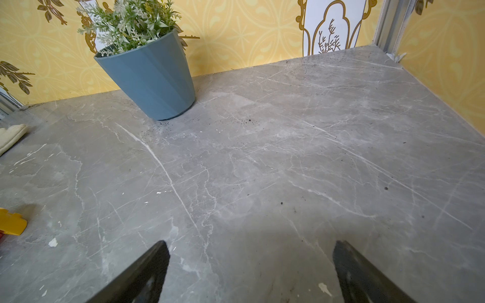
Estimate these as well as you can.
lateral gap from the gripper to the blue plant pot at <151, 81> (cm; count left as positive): 16.4
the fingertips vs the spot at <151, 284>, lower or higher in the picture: higher
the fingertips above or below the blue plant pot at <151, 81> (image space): below
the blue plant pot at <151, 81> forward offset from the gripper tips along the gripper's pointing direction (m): 0.242
